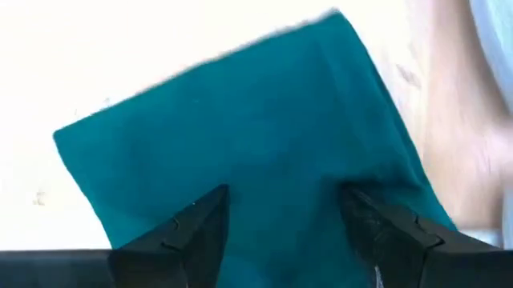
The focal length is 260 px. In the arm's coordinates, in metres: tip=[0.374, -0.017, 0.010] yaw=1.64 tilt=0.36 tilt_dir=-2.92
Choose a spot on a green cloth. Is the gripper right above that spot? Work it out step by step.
Green cloth: at (275, 123)
Going straight down, the gripper lands at: (282, 188)
Gap right in the image: about -0.003 m
Gap up in the image: about 0.029 m
Image right, in the arm's axes = (cos(yaw), sin(yaw)) = (cos(1.64), sin(1.64)) = (-0.069, 0.998)
Image up, in the arm's axes = (-sin(yaw), cos(yaw)) = (-0.998, -0.069)
Move = gap right * image right + gap up * image up = -0.003 * (-0.069, 0.998) + 0.029 * (-0.998, -0.069) = (-0.029, -0.005) m
Goal = tip + move = (0.374, -0.017) + (-0.029, -0.005) = (0.345, -0.022) m
Distance to move = sqrt((-0.029)^2 + (-0.005)^2) = 0.029 m
Lined up (within 0.02 m)? 0.029 >= 0.02, so no
